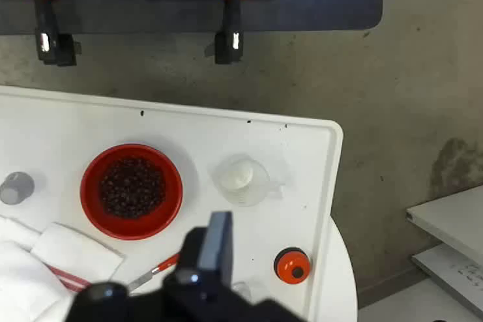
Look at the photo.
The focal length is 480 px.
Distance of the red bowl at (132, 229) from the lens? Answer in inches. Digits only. 32.8
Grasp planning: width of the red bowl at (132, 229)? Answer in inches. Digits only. 6.6
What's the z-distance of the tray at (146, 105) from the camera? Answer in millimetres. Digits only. 814
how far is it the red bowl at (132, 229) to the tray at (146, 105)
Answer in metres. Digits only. 0.216
